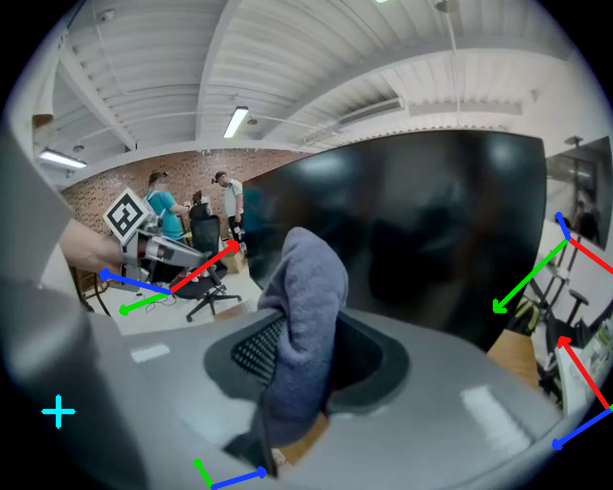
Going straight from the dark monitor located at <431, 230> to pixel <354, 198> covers 9.0 centimetres.
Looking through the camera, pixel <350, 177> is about 16.5 centimetres away.
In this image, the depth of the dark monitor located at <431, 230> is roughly 10.9 centimetres.
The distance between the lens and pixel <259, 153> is 343.6 centimetres.
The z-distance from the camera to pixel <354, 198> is 16.6 centimetres.
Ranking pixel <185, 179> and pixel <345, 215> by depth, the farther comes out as pixel <185, 179>.
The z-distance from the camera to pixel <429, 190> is 10.5 centimetres.
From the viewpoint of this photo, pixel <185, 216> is 258.4 centimetres away.
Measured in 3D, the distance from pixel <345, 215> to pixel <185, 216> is 371.1 centimetres.
